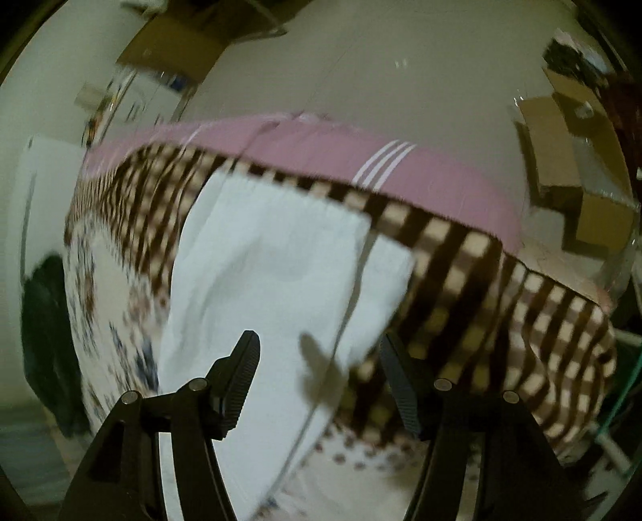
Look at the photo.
How far off is the spot at pixel [357, 88] from the spot at pixel [218, 346] (centimetres)? -> about 77.1 cm
Give me the range from the camera to the spot at pixel [323, 346]. In centimetres, please. -> about 16.9 cm
Where along the depth axis is the spot at pixel [155, 201], counting from the camera (centimetres)? -> about 29.2 cm
